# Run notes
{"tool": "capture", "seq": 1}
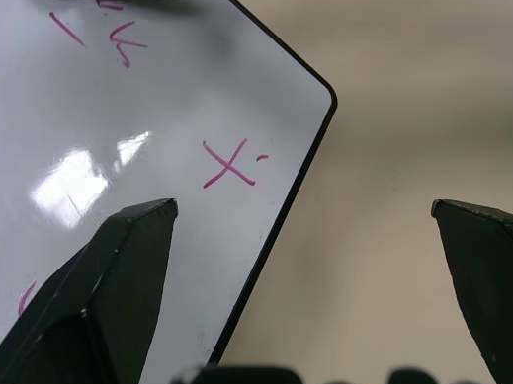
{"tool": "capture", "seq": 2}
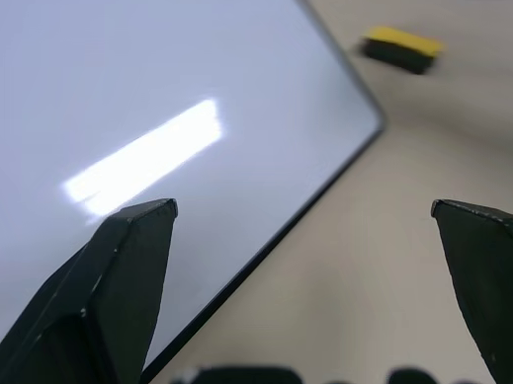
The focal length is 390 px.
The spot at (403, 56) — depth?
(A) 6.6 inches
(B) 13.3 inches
(B) 13.3 inches
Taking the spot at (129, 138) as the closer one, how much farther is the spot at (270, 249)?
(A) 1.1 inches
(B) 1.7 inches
(A) 1.1 inches
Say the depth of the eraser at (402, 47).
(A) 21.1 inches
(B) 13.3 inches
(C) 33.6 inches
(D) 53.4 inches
(B) 13.3 inches
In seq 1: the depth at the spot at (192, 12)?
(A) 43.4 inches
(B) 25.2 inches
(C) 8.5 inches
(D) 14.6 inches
(C) 8.5 inches
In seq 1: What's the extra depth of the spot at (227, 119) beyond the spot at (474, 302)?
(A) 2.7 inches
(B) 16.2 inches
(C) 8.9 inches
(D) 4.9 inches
(D) 4.9 inches
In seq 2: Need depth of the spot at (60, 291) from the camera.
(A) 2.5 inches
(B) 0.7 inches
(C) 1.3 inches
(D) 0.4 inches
(A) 2.5 inches
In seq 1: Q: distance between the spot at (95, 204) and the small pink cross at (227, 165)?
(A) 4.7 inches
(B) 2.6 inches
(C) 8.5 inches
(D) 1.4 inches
(B) 2.6 inches
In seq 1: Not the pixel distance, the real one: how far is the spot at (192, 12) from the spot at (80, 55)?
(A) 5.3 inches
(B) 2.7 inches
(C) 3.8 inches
(B) 2.7 inches
